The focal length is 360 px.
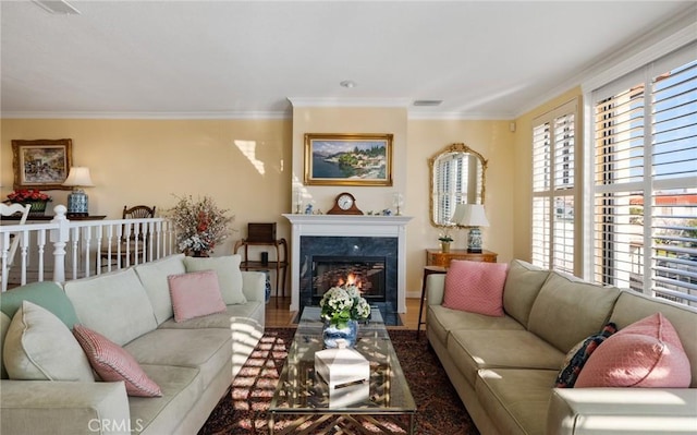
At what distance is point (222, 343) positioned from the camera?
2348mm

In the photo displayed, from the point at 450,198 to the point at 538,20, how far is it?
2805mm

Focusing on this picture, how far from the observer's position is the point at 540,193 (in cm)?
450

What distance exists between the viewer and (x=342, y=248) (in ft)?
15.1

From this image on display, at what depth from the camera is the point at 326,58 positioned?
335 centimetres

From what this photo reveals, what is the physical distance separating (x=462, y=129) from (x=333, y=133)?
75.2 inches

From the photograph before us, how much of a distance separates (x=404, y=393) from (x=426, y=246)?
3.60 m

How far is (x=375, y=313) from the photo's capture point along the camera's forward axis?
10.1ft

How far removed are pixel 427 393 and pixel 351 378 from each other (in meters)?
1.02

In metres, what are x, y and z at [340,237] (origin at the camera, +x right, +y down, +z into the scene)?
(-0.10, 0.25, 4.61)

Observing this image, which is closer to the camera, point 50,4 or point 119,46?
point 50,4

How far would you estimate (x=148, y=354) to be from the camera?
2.09m

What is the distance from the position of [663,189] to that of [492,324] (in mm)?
1650

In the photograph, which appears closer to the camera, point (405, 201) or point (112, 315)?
point (112, 315)

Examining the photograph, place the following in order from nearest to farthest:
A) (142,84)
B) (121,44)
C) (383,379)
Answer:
(383,379) → (121,44) → (142,84)

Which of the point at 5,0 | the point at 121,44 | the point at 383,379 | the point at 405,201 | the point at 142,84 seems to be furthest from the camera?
the point at 405,201

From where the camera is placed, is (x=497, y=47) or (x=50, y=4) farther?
(x=497, y=47)

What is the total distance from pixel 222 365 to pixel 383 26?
104 inches

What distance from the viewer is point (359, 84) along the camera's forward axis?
160 inches

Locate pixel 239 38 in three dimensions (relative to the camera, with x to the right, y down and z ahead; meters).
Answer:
(-0.89, -1.45, 2.97)

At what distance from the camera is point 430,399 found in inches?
98.4

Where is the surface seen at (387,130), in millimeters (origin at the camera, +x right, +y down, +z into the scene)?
(498, -1123, 4695)

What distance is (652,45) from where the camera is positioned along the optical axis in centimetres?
280
